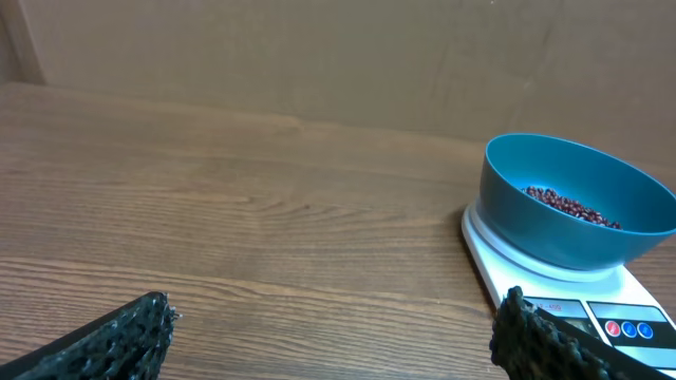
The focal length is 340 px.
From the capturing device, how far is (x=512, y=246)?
31.7cm

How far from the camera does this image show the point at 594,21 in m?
0.508

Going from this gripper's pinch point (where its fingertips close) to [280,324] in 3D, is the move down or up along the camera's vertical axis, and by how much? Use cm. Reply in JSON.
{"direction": "down", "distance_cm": 7.1}

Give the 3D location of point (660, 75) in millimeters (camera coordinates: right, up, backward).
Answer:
(517, 186, -548)

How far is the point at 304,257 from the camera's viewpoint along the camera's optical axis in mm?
330

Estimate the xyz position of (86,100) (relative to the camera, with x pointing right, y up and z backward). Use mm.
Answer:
(-416, 148, -558)

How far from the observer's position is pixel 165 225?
0.342 meters

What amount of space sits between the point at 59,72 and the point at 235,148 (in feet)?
1.204

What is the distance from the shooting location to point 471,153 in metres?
0.571

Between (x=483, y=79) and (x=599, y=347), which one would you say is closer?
(x=599, y=347)

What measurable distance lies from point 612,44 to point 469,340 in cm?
53.1

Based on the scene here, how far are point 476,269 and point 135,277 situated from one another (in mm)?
316

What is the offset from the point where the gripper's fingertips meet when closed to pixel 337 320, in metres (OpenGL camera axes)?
(-0.001, -0.071, -0.182)

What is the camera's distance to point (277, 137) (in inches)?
20.94

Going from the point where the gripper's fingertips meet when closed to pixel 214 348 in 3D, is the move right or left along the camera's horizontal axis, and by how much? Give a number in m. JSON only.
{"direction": "left", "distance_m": 0.089}

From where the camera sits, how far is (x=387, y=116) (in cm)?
60.3

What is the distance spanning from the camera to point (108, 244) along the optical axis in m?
0.312

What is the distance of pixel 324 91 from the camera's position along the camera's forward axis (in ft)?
1.905

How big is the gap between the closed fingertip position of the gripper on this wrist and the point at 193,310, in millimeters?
216

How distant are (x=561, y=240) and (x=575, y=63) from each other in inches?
16.16

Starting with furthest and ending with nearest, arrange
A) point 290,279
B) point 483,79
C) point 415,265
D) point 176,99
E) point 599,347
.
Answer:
1. point 176,99
2. point 483,79
3. point 415,265
4. point 290,279
5. point 599,347

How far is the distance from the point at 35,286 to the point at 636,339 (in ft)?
1.587

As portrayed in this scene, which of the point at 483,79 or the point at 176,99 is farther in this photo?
the point at 176,99

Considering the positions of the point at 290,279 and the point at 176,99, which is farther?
the point at 176,99

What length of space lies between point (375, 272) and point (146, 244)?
0.709 feet

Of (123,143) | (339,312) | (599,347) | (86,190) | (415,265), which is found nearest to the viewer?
(599,347)

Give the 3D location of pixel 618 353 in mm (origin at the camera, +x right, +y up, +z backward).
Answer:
(52, -30, -64)
